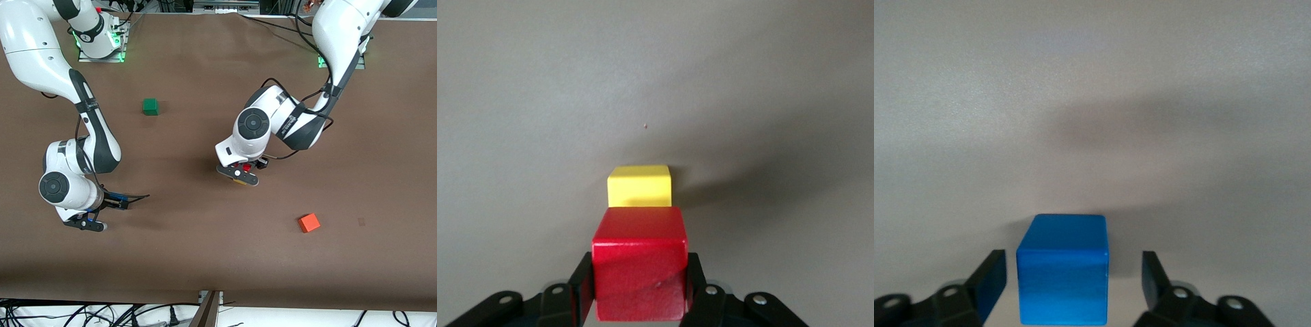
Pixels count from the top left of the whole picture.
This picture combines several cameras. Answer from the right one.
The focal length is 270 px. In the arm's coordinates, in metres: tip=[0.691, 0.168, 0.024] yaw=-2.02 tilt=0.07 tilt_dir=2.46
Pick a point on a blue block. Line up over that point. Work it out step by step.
Blue block: at (1064, 276)
Where the gripper would land: (1076, 260)
Offset right in the image ≈ -0.005 m
Offset up in the image ≈ 0.004 m
Image right, in the arm's axes = (cos(yaw), sin(yaw)) = (cos(-2.02), sin(-2.02)) = (-0.434, -0.901)
Image up, in the arm's axes = (-sin(yaw), cos(yaw)) = (0.901, -0.434)
Move = offset right × image right + offset up × image up = -0.005 × (-0.434, -0.901) + 0.004 × (0.901, -0.434) = (0.006, 0.003) m
Goal = tip + move = (0.691, 0.168) + (0.006, 0.003) = (0.697, 0.171) m
Length of the move = √(0.006² + 0.003²) = 0.007 m
Lined up before moving (within 0.02 m)? 0.007 < 0.02, so yes
